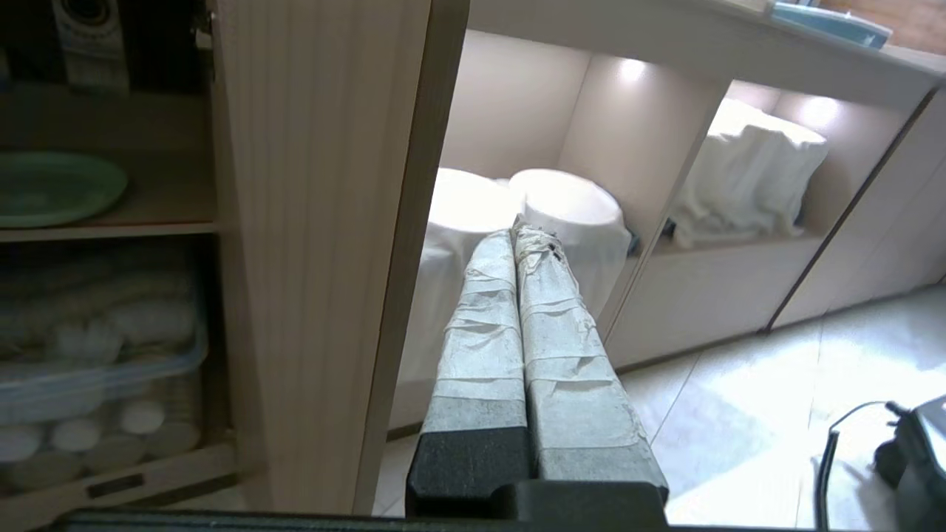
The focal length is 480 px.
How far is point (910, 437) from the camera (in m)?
1.095
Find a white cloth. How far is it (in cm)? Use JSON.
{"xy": [570, 207], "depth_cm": 98.7}
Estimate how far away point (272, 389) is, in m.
0.493
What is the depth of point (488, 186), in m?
0.975
